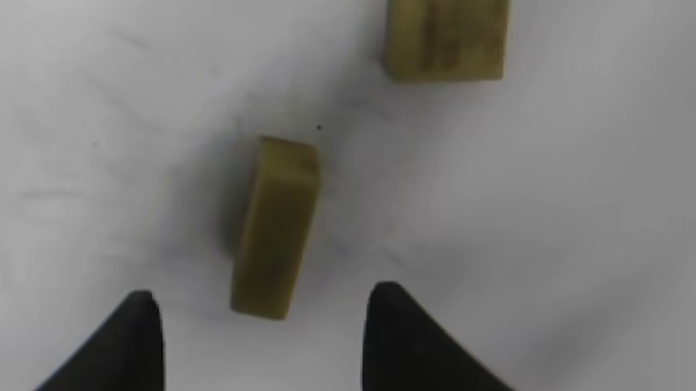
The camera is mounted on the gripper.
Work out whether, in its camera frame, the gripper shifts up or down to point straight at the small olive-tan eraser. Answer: up
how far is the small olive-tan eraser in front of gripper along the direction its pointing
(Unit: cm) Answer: approx. 1.8 cm
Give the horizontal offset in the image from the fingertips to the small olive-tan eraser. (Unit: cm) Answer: right 0.2 cm
